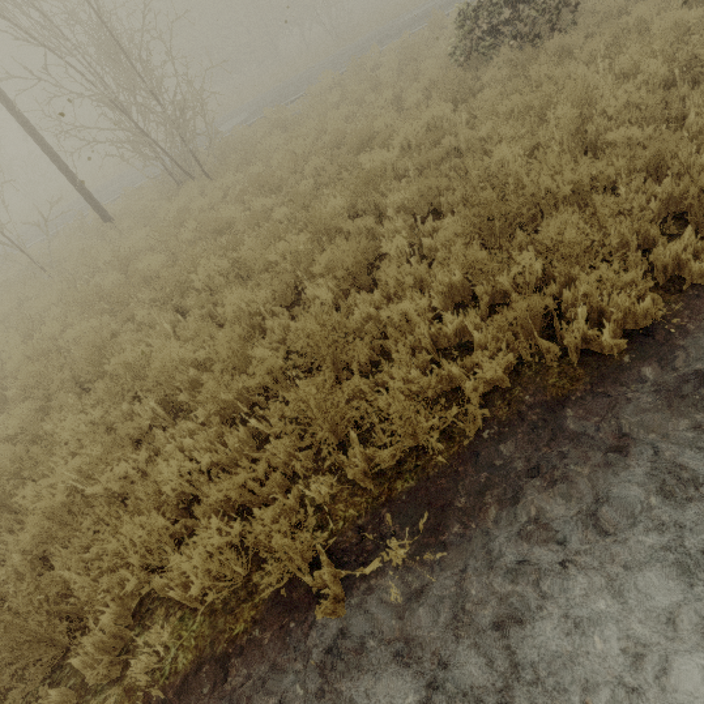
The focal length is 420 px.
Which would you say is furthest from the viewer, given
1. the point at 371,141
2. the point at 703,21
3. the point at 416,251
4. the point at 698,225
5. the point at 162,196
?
the point at 162,196

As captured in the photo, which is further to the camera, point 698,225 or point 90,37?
point 90,37

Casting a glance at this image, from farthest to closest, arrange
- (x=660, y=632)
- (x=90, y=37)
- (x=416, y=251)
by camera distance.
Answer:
(x=90, y=37) → (x=416, y=251) → (x=660, y=632)

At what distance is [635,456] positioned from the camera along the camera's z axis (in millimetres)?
2884

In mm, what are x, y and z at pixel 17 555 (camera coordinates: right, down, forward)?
(-3293, 1995, 4169)

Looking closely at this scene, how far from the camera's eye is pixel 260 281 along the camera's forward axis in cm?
643

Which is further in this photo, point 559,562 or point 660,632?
point 559,562

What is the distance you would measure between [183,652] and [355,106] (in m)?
12.1

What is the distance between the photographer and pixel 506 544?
112 inches

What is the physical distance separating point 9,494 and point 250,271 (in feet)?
13.9

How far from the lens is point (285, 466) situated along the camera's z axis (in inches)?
150

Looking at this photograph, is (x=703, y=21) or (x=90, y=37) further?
(x=90, y=37)

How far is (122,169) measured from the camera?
2581cm

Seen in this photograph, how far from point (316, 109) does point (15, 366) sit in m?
10.3

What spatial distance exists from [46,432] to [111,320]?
2.37 m

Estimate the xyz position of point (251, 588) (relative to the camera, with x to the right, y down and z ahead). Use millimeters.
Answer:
(-773, 1803, 3278)

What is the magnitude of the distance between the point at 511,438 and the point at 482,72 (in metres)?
8.85

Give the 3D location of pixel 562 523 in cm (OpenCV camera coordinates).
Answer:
(137, 111, 280)

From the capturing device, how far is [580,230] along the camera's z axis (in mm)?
4059

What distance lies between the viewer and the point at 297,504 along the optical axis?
3.55 metres

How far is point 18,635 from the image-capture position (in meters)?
3.32

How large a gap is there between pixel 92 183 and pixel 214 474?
30.1m

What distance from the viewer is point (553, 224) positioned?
13.6 feet
